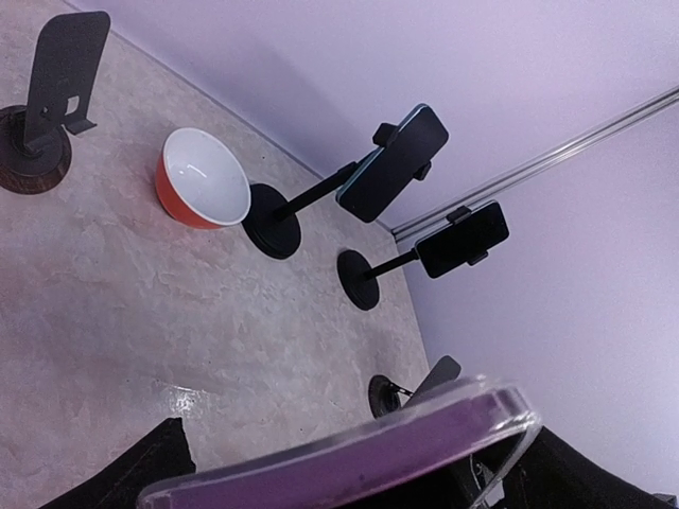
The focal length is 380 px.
Operator: Depth reading at the spot at pixel column 436, row 85?
Robot: 609 millimeters
Operator: For the spot at pixel column 514, row 265 and the spot at pixel column 334, row 120, whose distance to the camera is larger?
Robot: the spot at pixel column 514, row 265
Operator: Judging from the image, how far is the spot at pixel column 514, row 265 from the spot at pixel column 334, row 120?
Robot: 536 millimeters
Operator: From this vantage point, how far off is the spot at pixel column 450, row 75?
Robot: 595 millimeters
Operator: Guess how far the spot at pixel column 494, row 89 is from the lens.
Robot: 633 millimeters
Operator: How far away does the spot at pixel column 159, row 440 sit from the point where this was shot?
Robot: 77 millimeters
Operator: Please report the distance between the lens and the spot at pixel column 206, row 35.
Robot: 450 millimeters
